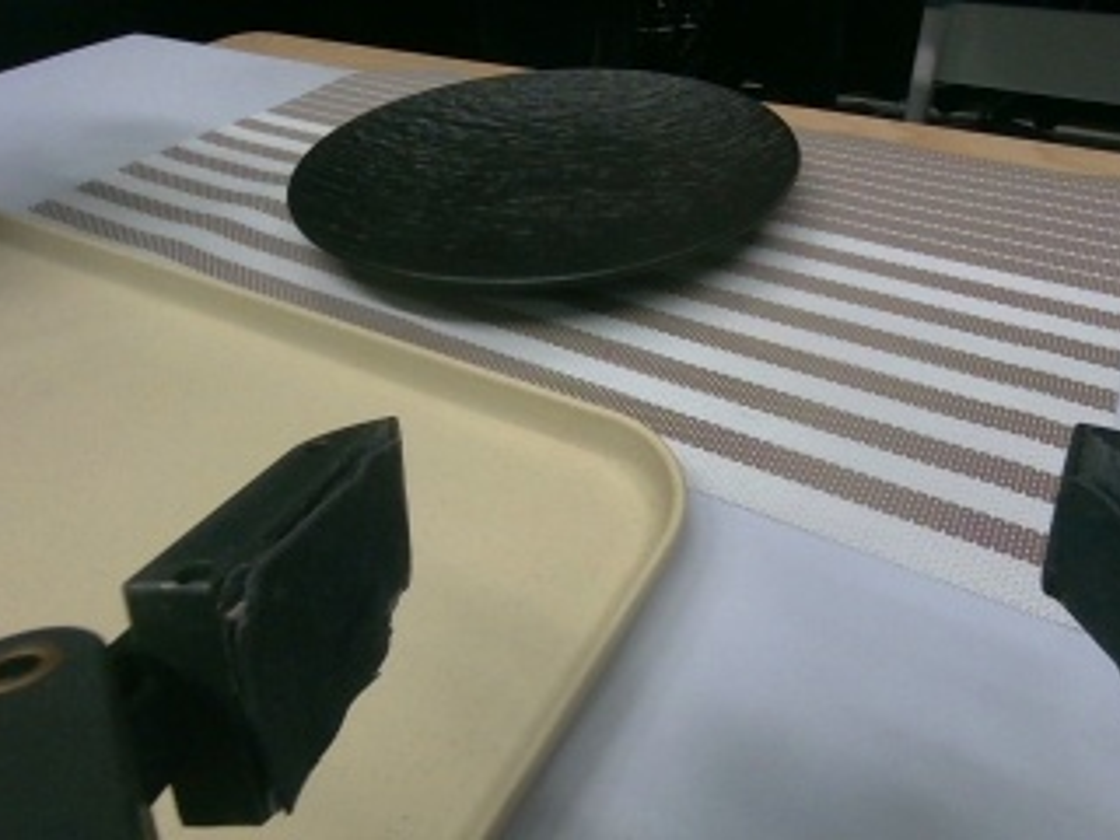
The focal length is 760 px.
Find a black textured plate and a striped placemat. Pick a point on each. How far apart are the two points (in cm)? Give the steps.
Black textured plate: pixel (554, 176), depth: about 33.2 cm
Striped placemat: pixel (866, 365), depth: about 24.1 cm
Gap across the image: about 14.1 cm
Depth gap = 33.2 - 24.1 = 9.1 cm
Distance = sqrt(gap across the image^2 + depth gap^2) = sqrt(14.1^2 + 9.1^2) = 16.8 cm
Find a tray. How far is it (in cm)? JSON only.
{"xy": [117, 379], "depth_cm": 24.4}
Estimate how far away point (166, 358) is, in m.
0.251
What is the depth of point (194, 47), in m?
0.539
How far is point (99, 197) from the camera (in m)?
0.354
